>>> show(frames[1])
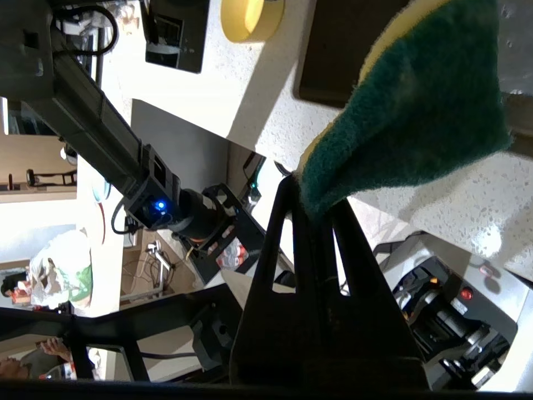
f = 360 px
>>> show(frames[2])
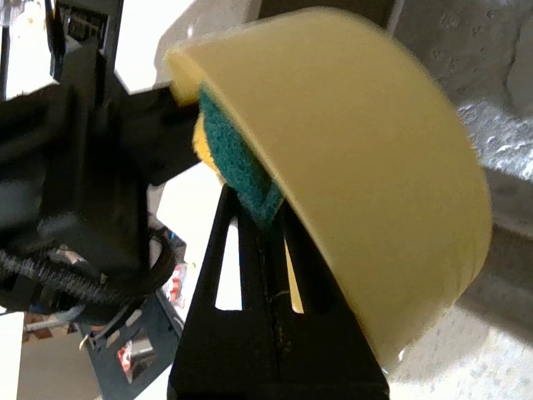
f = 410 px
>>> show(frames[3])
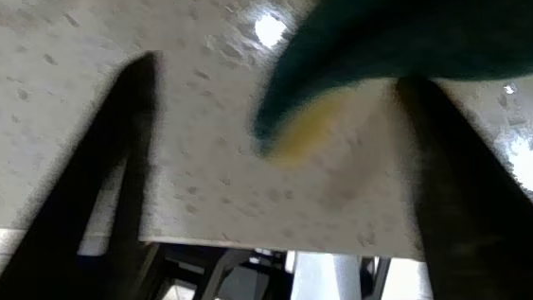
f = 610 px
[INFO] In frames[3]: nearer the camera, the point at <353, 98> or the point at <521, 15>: The point at <521, 15>
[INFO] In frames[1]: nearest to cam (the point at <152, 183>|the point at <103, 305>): The point at <152, 183>
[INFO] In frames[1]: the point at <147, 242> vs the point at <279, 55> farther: The point at <147, 242>
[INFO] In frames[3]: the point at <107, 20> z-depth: 6.6 inches
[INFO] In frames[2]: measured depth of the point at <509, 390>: 9.7 inches
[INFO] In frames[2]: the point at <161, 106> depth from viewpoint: 6.3 inches
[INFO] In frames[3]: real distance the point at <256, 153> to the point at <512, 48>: 2.8 inches
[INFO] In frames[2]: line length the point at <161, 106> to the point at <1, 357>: 62.1 inches
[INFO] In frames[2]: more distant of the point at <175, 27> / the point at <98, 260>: The point at <175, 27>
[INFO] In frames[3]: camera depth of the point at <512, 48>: 5.4 inches
